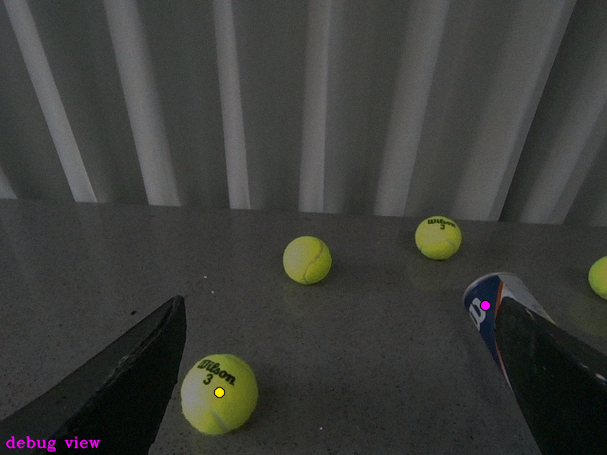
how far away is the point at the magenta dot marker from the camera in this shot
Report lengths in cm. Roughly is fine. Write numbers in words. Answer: thirty-nine centimetres
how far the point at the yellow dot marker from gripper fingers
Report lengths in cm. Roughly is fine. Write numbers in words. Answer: twenty-five centimetres
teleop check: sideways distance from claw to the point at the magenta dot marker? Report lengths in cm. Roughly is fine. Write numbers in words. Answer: right: eighteen centimetres
